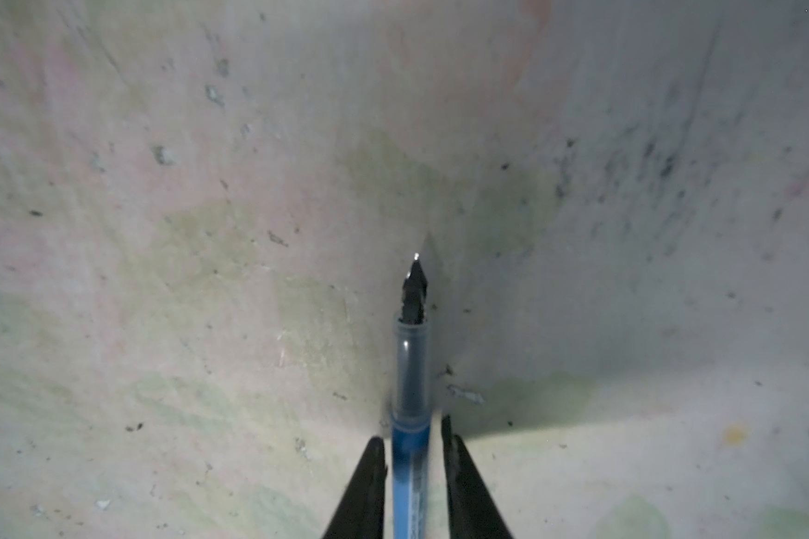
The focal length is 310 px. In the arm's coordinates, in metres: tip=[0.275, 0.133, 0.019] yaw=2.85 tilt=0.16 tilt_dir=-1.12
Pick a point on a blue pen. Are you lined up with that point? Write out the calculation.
Blue pen: pixel (411, 368)
Where the gripper would land: (408, 453)
Error right in the picture ≈ 0.001 m
Error up in the picture ≈ 0.027 m
Picture right, in the arm's axes = (cos(yaw), sin(yaw)) = (cos(2.85), sin(2.85)) = (-0.958, 0.287)
Picture up, in the arm's axes = (-sin(yaw), cos(yaw)) = (-0.287, -0.958)
Move = error right × picture right + error up × picture up = 0.001 × (-0.958, 0.287) + 0.027 × (-0.287, -0.958) = (-0.009, -0.026) m
Goal = tip + move = (0.275, 0.133) + (-0.009, -0.026) = (0.266, 0.107) m
Length of the move = √((-0.009)² + (-0.026)²) = 0.028 m
Lined up (within 0.02 m)? 0.028 ≥ 0.02, so no
